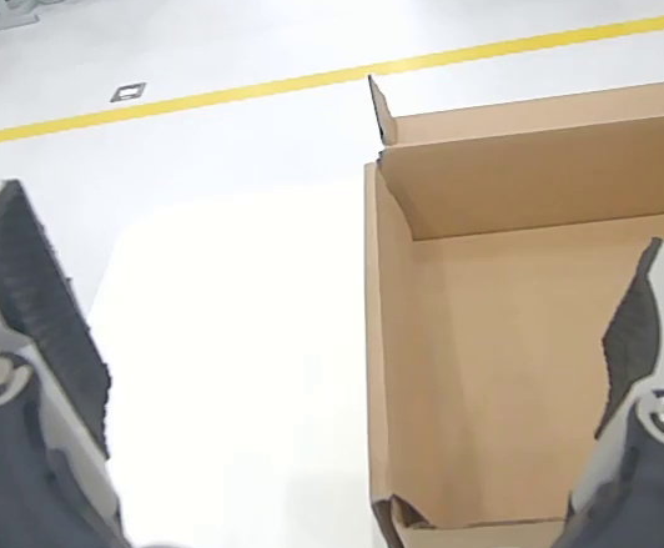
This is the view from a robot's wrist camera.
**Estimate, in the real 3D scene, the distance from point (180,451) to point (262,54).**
They're about 2.19 metres apart.

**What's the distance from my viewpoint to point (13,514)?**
About 0.07 metres from the camera.

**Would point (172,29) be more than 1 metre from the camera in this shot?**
Yes.

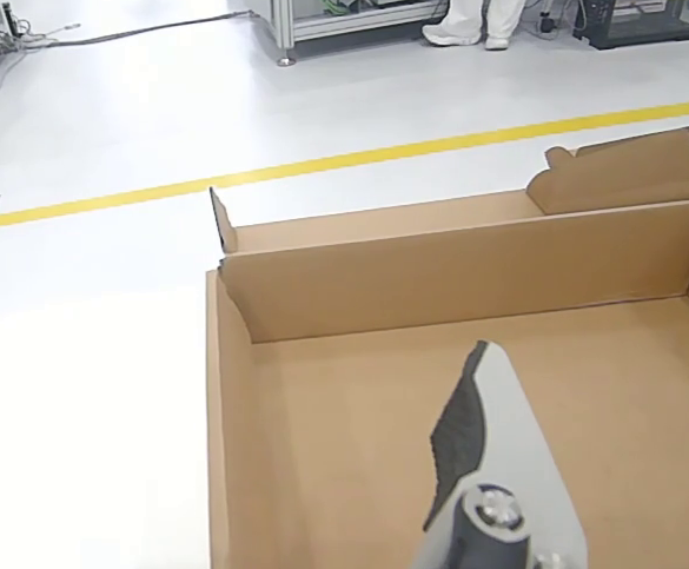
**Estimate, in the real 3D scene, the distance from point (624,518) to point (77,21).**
They're about 4.54 metres apart.

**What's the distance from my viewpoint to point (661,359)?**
About 0.39 metres from the camera.

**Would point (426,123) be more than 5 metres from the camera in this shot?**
No.

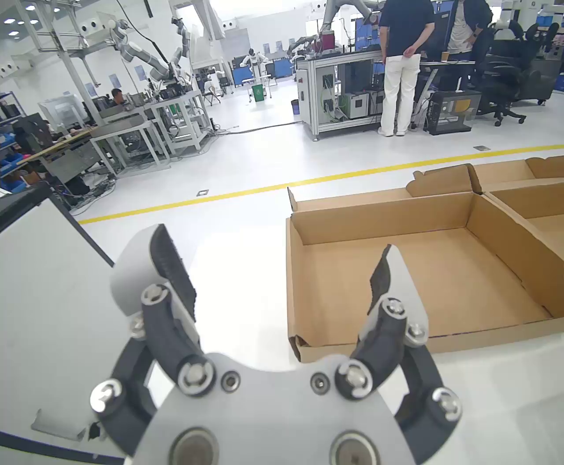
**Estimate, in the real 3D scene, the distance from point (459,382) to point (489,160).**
They're about 2.70 metres apart.

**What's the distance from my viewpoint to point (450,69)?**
About 2.24 metres from the camera.

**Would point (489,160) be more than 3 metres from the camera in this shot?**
No.

